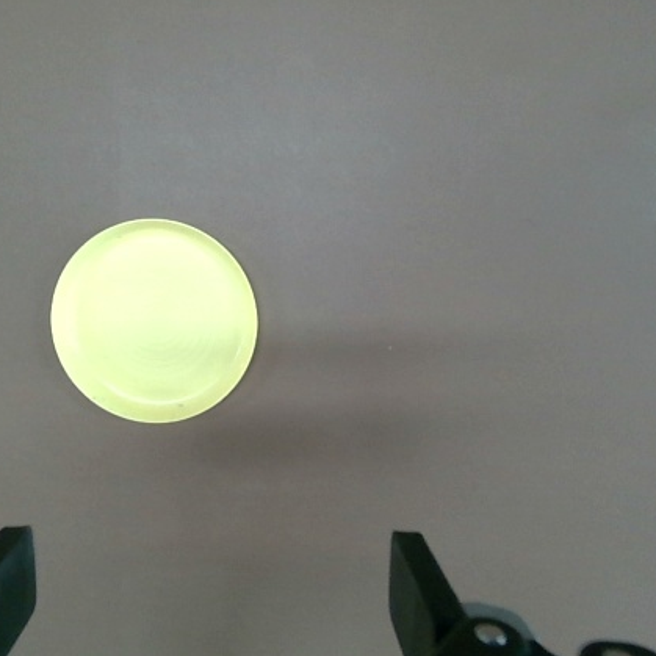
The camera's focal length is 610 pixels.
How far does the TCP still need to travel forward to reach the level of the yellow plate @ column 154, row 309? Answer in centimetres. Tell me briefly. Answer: About 40.2cm along the axis.
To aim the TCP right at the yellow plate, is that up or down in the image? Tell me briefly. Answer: Up, in the image.
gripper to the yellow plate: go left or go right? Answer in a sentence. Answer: That's left.
